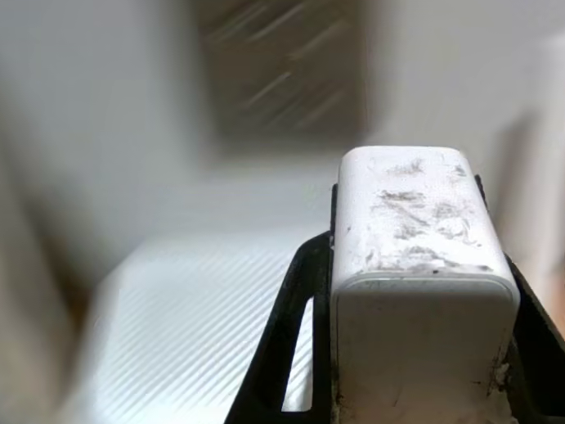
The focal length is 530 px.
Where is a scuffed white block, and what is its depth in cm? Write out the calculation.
Location: (420, 319)
Edge pixels: (331, 322), (514, 322)
Size in the image = 514 - 331 = 183 px
True size ≈ 3.3 cm
Distance = focal length × true size / size in the image = 530 × 3.3 / 183 = 9.6 cm
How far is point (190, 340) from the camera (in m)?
0.295
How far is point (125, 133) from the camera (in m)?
0.261
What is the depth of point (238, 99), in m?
0.252
